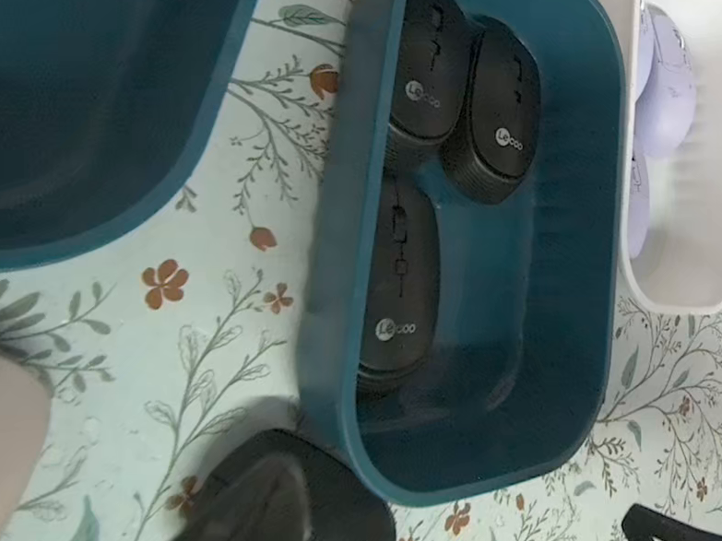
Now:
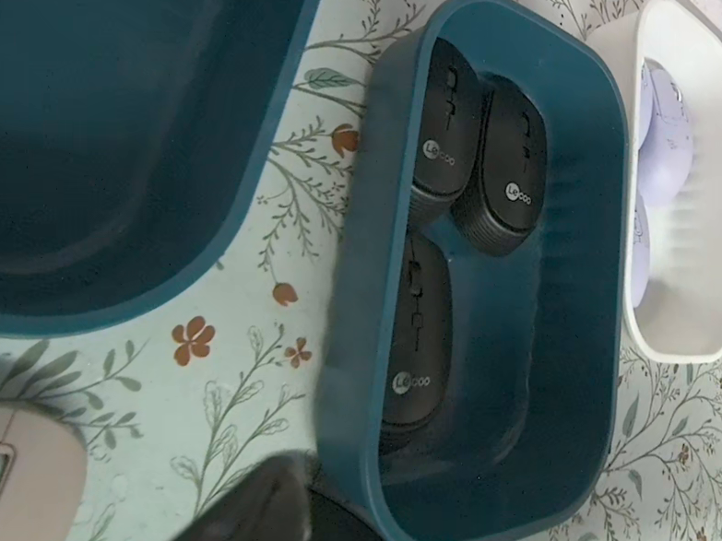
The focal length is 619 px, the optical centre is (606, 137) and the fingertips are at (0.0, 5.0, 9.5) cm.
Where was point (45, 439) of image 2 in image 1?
[4, 380]
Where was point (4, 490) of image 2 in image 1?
out of view
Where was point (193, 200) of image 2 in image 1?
[149, 135]
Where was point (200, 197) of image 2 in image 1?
[157, 132]
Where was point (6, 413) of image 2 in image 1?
out of view
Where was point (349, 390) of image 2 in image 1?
[329, 336]
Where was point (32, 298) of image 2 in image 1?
out of view
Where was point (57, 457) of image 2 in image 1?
[18, 399]
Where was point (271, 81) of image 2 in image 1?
[229, 11]
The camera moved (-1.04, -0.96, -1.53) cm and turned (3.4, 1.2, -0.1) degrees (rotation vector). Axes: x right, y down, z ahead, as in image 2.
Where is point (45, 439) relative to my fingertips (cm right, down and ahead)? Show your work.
Same point in image 1: (4, 380)
Lens distortion: small
Without the rotation = (4, 380) rotated by (-3.4, -1.2, 0.1) degrees = (-38, 428)
Parallax in x = -38 - 45 = -83 px
Pixels from centre = -38 - 606 = -644 px
Depth = (focal length * move right - pixels from centre * move ahead) / parallax = (619 * (-1.04) - (-644) * (-1.53)) / (-83) = (-643.76 - 985.32) / (-83) = -1629.08 / (-83) = 19.6 cm
Right of the camera ~ -17.8 cm
Down from the camera ~ 9.0 cm
From the fingertips = (right, down, depth) - fingertips = (-17.8, 9.0, 19.6) - (0.0, 5.0, 9.5) = (-17.8, 4.0, 10.1) cm
Between the fingers? no
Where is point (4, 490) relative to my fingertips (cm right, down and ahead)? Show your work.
Same point in image 1: out of view, so can't triangulate
Estimated depth ~ 18.3 cm
Right of the camera ~ -17.9 cm
Down from the camera ~ 9.9 cm
From the fingertips = (right, down, depth) - fingertips = (-17.9, 9.9, 18.3) - (0.0, 5.0, 9.5) = (-17.9, 4.9, 8.8) cm
Between the fingers? no
